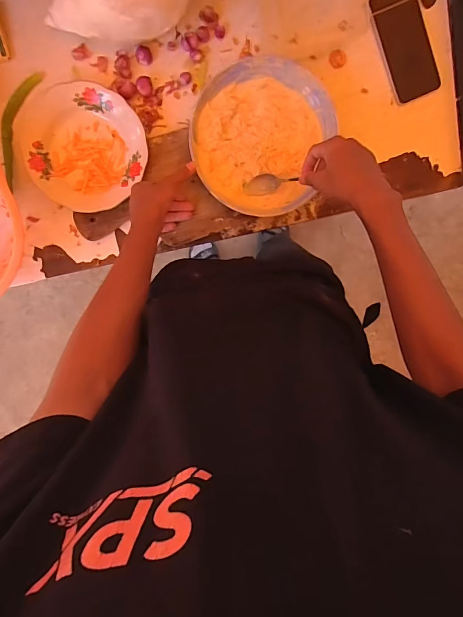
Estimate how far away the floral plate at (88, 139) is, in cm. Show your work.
Opposite edges: (13, 140), (146, 140)
Physical size: about 20.9 cm
Size in the image = 146 - 13 = 133 px
Focal length: about 370 px
Depth = focal length * physical size / size in the image = 370 * 20.9 / 133 = 58.1 cm
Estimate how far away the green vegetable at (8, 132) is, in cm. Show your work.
Opposite edges: (42, 72), (10, 191)
Physical size: about 19.0 cm
Size in the image = sqrt((42 - 10)^2 + (191 - 72)^2) = 123 px
Depth = focal length * physical size / size in the image = 370 * 19.0 / 123 = 57.2 cm
